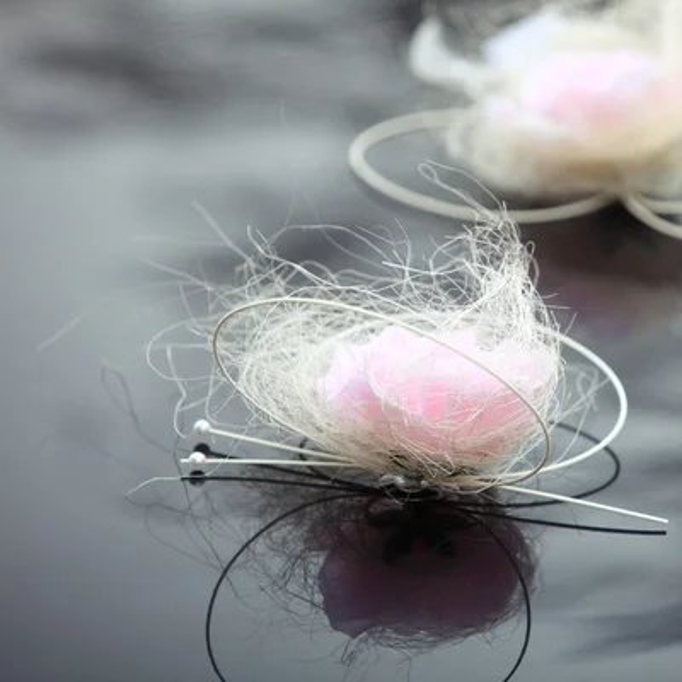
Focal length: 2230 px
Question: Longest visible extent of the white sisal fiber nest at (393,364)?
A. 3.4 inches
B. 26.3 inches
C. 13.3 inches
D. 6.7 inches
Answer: A. 3.4 inches

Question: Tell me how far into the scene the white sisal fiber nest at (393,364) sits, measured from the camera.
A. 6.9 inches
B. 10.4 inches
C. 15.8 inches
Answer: C. 15.8 inches

